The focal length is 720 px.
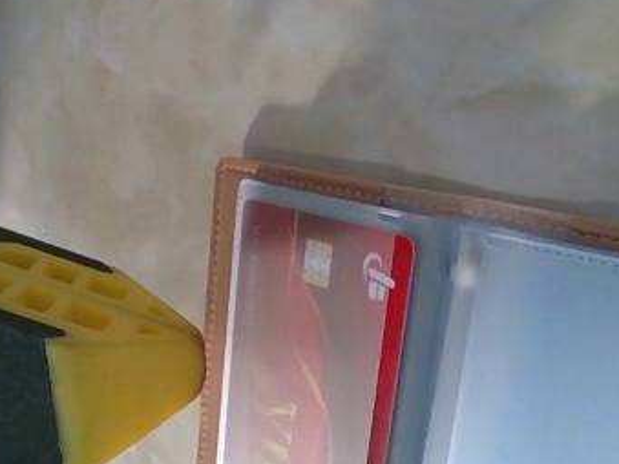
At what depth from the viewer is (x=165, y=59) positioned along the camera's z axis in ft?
0.738

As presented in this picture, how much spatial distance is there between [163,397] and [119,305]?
0.96 inches

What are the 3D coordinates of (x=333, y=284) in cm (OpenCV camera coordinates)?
(0.6, 1.3, 17.3)

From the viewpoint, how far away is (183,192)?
0.223 meters

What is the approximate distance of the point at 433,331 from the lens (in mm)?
156

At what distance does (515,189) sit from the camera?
152 mm

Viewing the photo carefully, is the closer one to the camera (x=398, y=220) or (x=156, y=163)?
(x=398, y=220)

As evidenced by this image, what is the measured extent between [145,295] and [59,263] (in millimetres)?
23

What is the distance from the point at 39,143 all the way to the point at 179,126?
3.48 inches

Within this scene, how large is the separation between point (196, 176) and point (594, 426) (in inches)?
5.22

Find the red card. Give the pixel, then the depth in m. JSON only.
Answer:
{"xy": [318, 379], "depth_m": 0.177}

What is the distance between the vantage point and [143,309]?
17.3 cm

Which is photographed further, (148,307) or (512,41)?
(148,307)

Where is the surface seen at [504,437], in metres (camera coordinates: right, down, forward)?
(0.040, 0.042, 0.147)

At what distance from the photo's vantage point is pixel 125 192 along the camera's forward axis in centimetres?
24.4

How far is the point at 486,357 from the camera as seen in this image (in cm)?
14.9

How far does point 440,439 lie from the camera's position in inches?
6.18

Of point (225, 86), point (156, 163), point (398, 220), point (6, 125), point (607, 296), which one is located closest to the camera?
point (607, 296)
